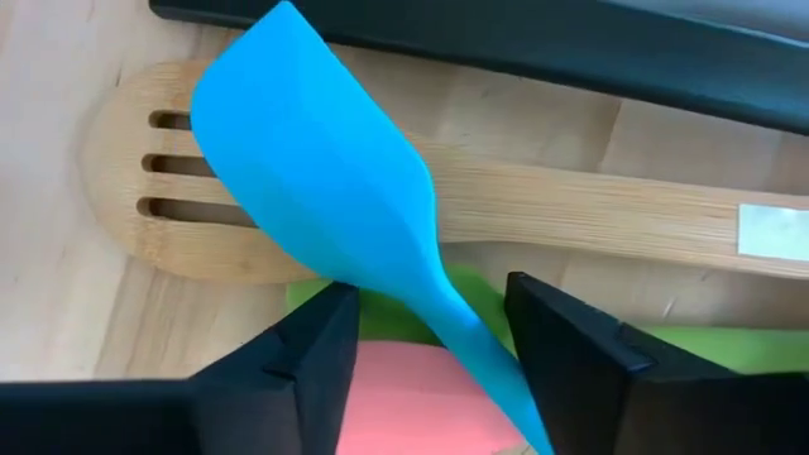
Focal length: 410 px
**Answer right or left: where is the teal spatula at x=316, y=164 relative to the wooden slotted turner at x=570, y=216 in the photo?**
Left

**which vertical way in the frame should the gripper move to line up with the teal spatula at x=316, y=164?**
Up

